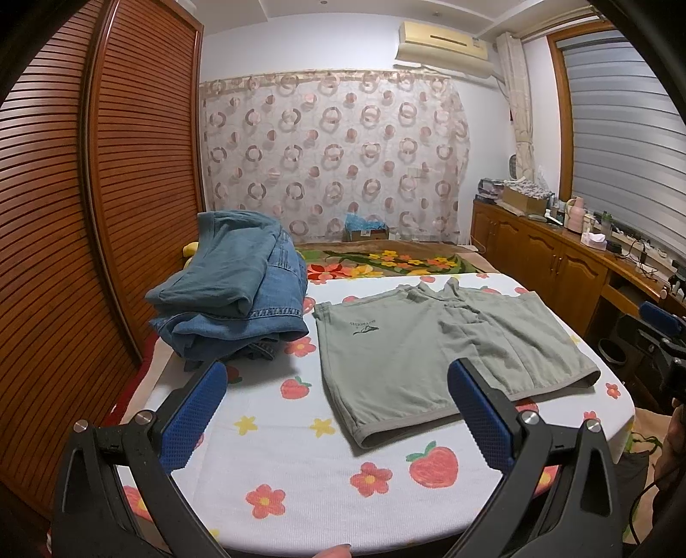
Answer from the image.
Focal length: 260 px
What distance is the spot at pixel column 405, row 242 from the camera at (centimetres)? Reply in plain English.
It's about 158.9 cm away.
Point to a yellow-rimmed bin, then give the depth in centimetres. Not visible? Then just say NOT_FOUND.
NOT_FOUND
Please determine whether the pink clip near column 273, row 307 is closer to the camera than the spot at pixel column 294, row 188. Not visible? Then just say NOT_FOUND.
NOT_FOUND
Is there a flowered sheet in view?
yep
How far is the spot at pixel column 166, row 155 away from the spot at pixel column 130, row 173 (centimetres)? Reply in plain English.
approx 27.3 cm
